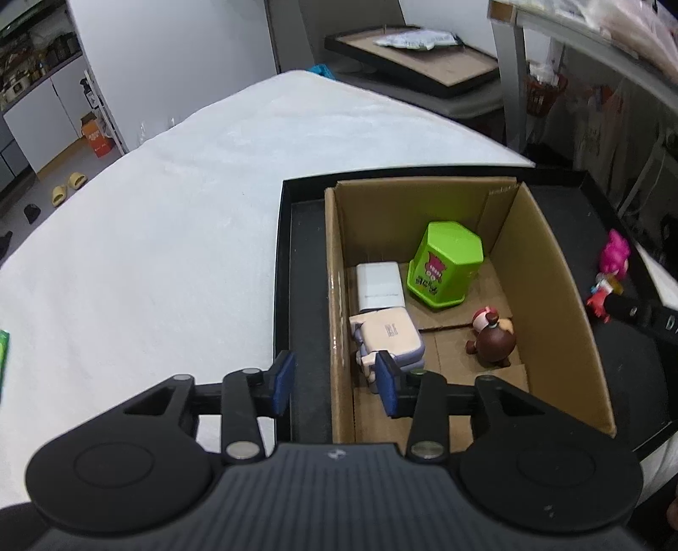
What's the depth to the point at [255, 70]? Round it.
roughly 53 in

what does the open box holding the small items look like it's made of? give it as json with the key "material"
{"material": "cardboard"}

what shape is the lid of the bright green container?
six-sided, like a hexagon

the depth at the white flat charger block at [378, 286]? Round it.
roughly 10 in

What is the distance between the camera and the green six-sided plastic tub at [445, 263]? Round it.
roughly 8 in

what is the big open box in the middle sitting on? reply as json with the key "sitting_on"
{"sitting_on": "black tray"}

